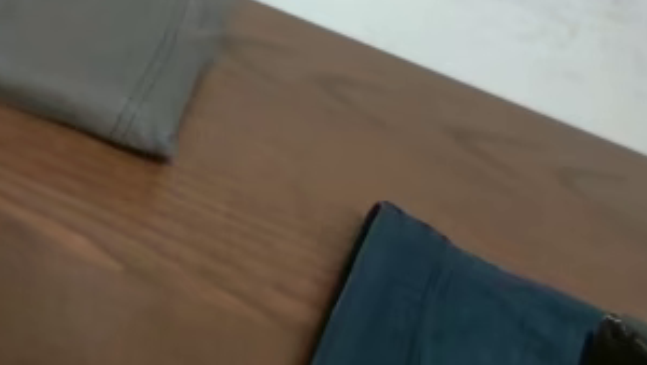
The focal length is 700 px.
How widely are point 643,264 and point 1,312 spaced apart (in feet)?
1.41

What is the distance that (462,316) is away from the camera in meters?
0.38

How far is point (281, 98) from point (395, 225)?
0.13 m

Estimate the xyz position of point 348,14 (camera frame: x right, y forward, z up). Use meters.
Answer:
(0.020, 0.598, 0.145)

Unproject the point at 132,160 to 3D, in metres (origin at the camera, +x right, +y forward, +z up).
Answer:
(-0.103, 0.371, 0.012)

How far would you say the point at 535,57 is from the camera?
61.9 cm

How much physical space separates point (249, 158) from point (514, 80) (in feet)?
1.03

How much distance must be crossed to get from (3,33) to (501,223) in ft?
1.09

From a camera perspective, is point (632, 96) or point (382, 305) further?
point (632, 96)

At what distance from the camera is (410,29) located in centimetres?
60.5

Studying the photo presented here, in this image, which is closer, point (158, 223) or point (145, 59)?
point (158, 223)

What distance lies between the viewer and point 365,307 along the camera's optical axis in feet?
1.16

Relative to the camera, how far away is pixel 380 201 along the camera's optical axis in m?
0.43

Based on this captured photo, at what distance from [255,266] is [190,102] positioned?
135 millimetres

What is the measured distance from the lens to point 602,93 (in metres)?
0.64

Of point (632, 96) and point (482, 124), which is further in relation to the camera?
point (632, 96)

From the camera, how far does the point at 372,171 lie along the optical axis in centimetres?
46.4

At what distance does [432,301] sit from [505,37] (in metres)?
0.31

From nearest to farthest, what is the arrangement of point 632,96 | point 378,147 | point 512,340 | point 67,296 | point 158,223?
point 67,296 < point 158,223 < point 512,340 < point 378,147 < point 632,96

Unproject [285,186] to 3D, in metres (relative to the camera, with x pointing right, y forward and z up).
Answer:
(-0.023, 0.412, -0.002)

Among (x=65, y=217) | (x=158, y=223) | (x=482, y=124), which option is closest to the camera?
(x=65, y=217)

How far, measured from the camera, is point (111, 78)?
1.219 feet

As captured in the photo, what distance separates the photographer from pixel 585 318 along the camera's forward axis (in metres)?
0.42
